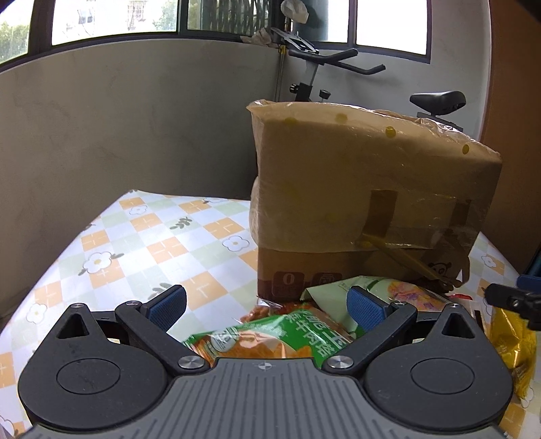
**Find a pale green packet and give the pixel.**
(338, 290)

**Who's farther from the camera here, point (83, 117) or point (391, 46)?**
Point (391, 46)

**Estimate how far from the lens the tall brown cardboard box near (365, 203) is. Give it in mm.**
220 mm

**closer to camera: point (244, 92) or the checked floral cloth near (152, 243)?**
The checked floral cloth near (152, 243)

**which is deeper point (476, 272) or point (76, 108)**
Point (76, 108)

